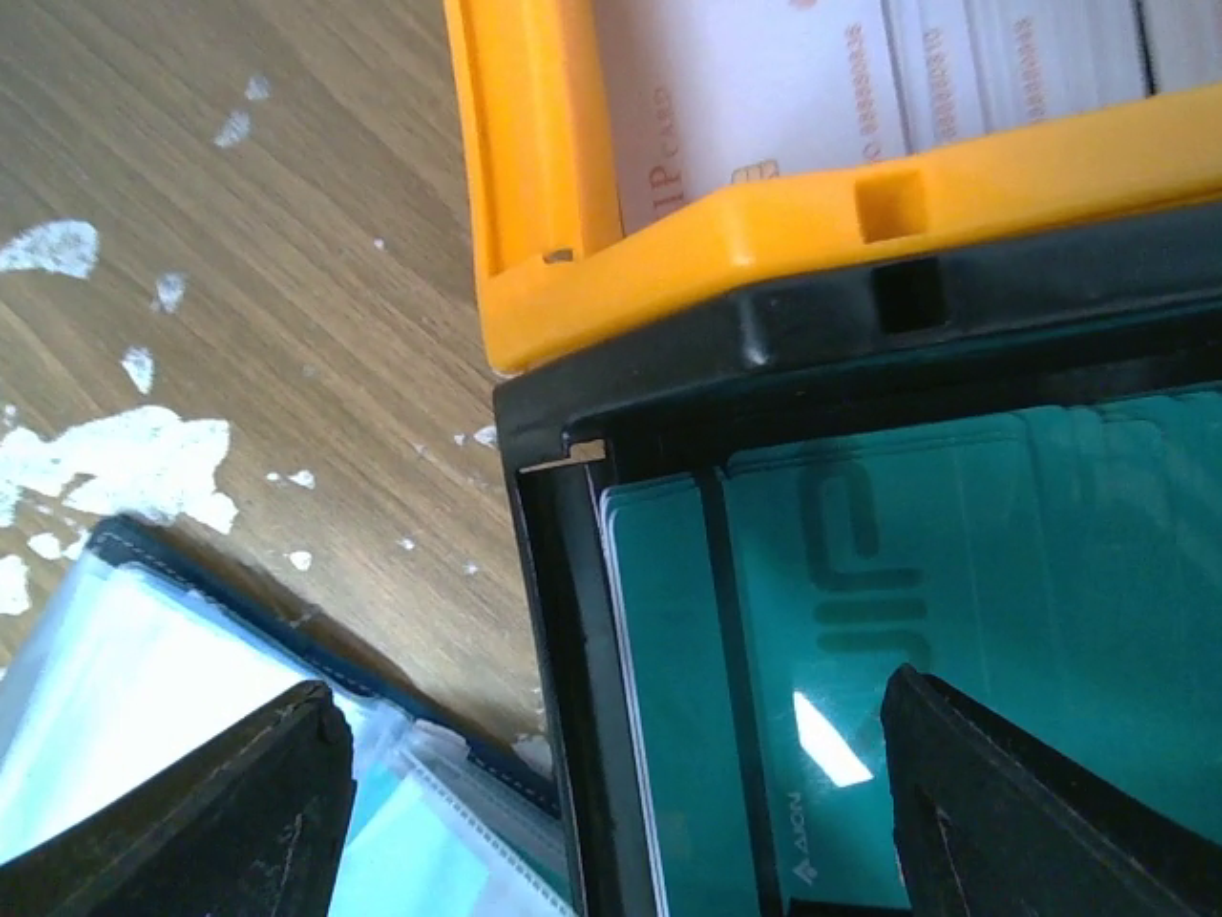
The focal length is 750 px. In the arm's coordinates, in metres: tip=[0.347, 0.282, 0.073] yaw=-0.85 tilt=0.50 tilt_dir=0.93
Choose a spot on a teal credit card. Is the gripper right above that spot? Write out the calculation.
Teal credit card: at (1028, 554)
Going straight down, the gripper lands at: (628, 687)
Gap right in the image ~ 0.068 m
Gap up in the image ~ 0.016 m
Image right, in the arm's axes = (cos(yaw), sin(yaw)) = (cos(-0.85), sin(-0.85)) = (0.660, -0.751)
Image up, in the arm's axes = (-sin(yaw), cos(yaw)) = (0.751, 0.660)
Move = gap right * image right + gap up * image up = 0.068 * (0.660, -0.751) + 0.016 * (0.751, 0.660) = (0.057, -0.041) m
Target = tip + move = (0.347, 0.282) + (0.057, -0.041) = (0.404, 0.241) m
Distance to move = sqrt(0.057**2 + (-0.041)**2) = 0.070 m
Lined up (within 0.02 m)? 0.070 >= 0.02, so no
